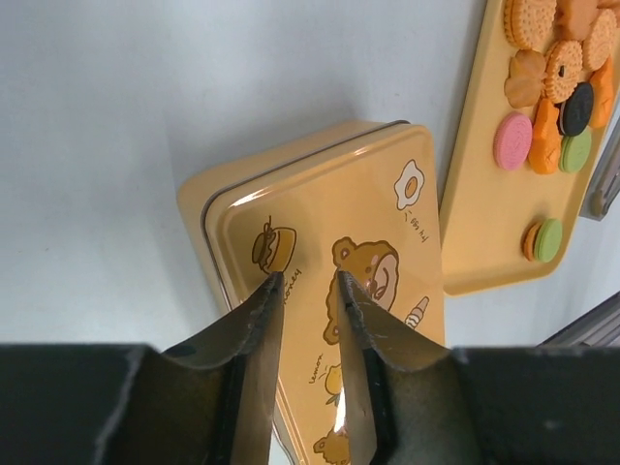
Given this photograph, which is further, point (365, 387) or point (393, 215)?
point (393, 215)

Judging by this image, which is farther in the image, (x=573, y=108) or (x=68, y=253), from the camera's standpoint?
(x=573, y=108)

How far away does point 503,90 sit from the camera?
281mm

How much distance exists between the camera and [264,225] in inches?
5.50

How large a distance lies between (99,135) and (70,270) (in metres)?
0.058

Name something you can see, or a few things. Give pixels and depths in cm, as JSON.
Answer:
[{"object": "cookies", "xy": [556, 73], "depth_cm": 29.3}, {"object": "orange tray", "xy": [475, 223], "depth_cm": 31.1}]

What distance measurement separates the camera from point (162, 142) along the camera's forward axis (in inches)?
6.42

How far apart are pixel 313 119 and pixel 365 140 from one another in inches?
1.88

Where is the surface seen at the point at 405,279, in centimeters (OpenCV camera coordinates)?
(4.8, 2.3, 19.6)

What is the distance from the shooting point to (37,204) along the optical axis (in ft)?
0.475

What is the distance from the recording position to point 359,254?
0.562 ft

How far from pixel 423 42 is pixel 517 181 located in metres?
0.167

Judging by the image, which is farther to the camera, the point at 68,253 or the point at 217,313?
the point at 217,313

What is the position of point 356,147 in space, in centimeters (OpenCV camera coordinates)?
(1.8, -3.7, 15.9)

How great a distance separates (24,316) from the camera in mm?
154

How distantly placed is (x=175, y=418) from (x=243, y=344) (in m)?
0.037

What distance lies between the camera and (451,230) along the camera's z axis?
0.969 feet

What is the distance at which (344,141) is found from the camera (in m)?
0.166
